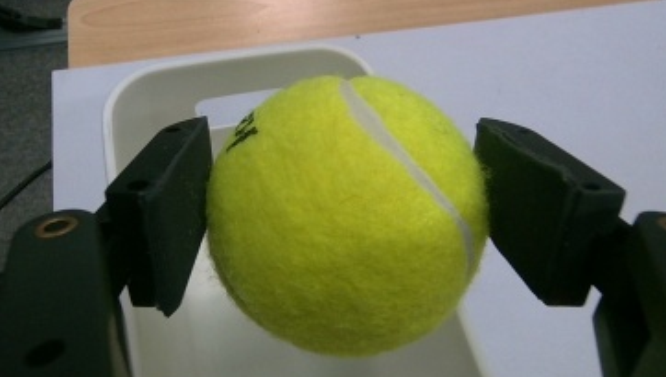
What's the distance from my viewpoint to the bright yellow-green felt tennis ball at <344, 212> in centimeters? Format: JSON

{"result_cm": 6.6}

What's the distance from my viewpoint to pixel <94, 153> in centimeters? Format: JSON

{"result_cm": 22.7}

What's the distance from my viewpoint to pixel <422, 206> in centimeters? Format: JSON

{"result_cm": 6.8}

What's the distance from my viewpoint to pixel <267, 162> in centimeters? Format: JSON

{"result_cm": 7.2}

What's the distance from my viewpoint to pixel <539, 151> in centimeters? Format: JSON

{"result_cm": 8.5}

What's the distance from my viewpoint to pixel <413, 160> in centimeters? Format: JSON

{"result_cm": 6.9}

Depth reading at pixel <205, 309> in centimeters? Format: JSON

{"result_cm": 19.5}

